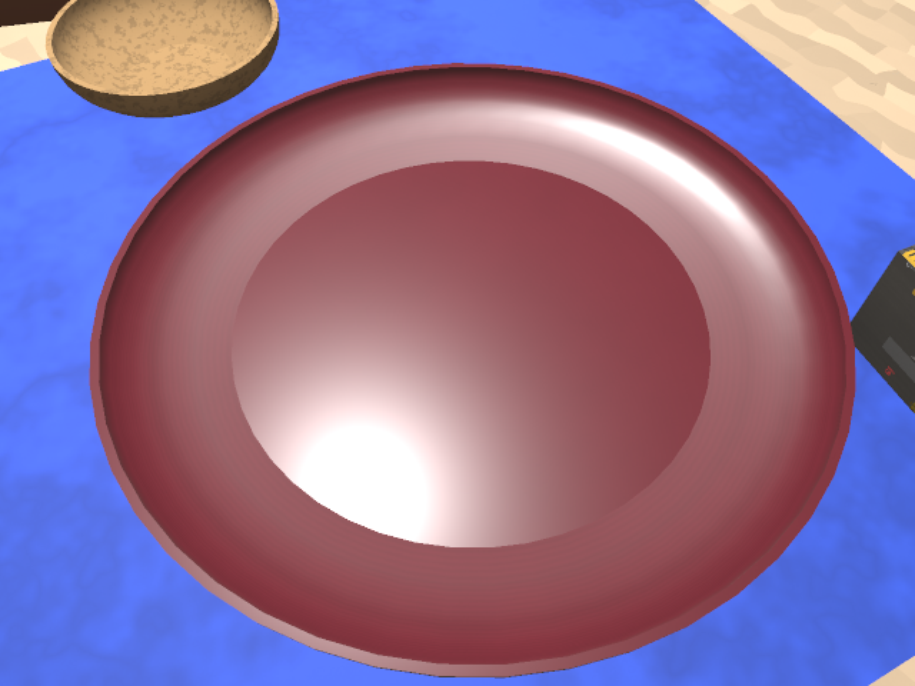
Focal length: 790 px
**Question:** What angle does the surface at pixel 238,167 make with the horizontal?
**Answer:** About 31°.

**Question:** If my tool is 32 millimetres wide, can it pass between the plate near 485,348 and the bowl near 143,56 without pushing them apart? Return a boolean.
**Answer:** False

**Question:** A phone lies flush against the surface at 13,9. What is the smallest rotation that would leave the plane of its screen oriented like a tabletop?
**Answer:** About 90°.

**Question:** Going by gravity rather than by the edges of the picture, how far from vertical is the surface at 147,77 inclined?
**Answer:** About 90°.

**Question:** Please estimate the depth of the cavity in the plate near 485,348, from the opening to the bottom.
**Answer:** About 21 millimetres.

